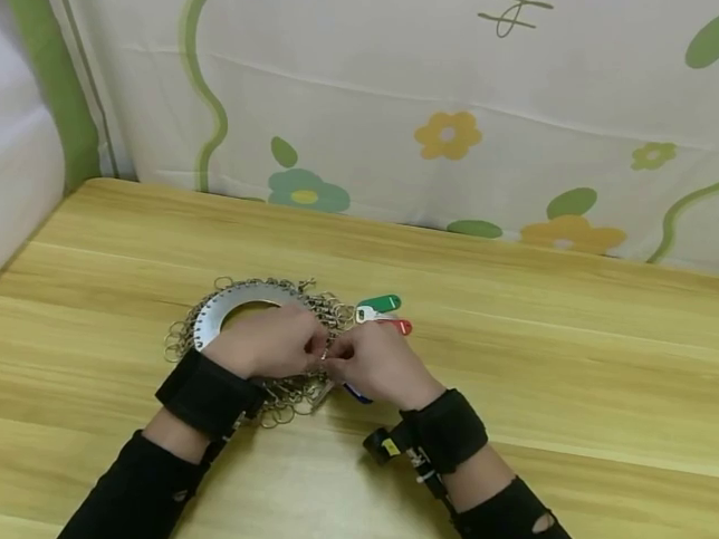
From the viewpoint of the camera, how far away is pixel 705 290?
0.735 metres

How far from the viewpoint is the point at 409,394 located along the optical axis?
44.2 centimetres

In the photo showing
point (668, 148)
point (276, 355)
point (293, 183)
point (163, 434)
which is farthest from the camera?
point (293, 183)

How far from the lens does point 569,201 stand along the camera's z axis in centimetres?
67.0

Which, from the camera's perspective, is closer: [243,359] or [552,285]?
[243,359]

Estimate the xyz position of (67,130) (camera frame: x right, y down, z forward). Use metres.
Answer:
(-0.360, -0.191, 0.620)

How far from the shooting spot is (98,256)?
2.098ft

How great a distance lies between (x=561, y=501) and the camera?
1.679 ft

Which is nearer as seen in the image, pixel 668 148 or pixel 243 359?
pixel 243 359

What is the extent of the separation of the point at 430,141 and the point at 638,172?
0.827ft

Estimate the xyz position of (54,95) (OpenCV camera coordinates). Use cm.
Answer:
(-34.6, -22.0, 56.6)

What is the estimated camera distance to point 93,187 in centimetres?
72.3

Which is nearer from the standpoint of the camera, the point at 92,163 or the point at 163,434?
the point at 163,434

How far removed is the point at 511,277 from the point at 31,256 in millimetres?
607

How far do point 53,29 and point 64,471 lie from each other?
1.648ft

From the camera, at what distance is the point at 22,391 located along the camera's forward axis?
52.0cm

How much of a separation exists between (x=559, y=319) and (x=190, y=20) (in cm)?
58.0

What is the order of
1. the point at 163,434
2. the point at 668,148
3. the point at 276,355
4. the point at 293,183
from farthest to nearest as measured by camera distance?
the point at 293,183 > the point at 668,148 > the point at 276,355 > the point at 163,434

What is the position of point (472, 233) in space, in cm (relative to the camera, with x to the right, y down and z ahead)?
(16.4, -5.9, 75.0)

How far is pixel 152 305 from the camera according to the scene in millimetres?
601

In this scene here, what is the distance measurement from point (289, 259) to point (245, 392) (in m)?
0.277

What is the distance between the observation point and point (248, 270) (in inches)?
25.95

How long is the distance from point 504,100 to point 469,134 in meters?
0.063
